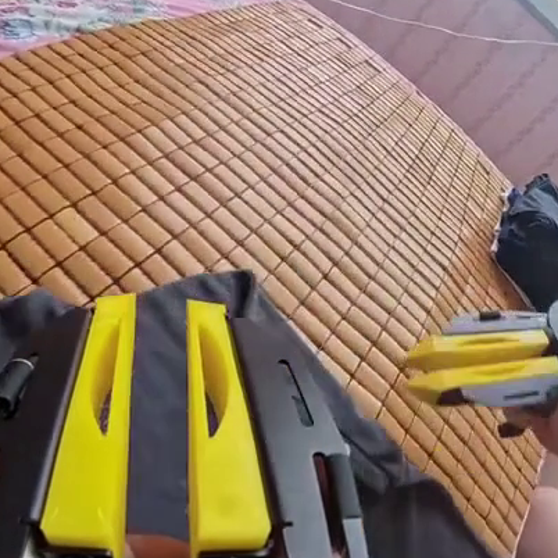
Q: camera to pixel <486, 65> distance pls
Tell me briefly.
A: The distance from the camera to pixel <486, 65> is 50.9 in.
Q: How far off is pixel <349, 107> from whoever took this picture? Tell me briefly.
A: Pixel <349, 107> has a depth from the camera of 25.9 in.
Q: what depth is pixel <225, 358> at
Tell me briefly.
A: The depth of pixel <225, 358> is 3.8 in.
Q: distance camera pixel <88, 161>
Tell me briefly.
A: From the lens, pixel <88, 161> is about 13.3 in away.
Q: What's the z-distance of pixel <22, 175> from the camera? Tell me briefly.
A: The z-distance from the camera to pixel <22, 175> is 11.6 in.
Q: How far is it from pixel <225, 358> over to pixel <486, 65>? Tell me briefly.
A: The distance from pixel <225, 358> to pixel <486, 65> is 65.7 in.
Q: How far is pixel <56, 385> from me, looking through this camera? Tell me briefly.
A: The depth at pixel <56, 385> is 2.9 in.
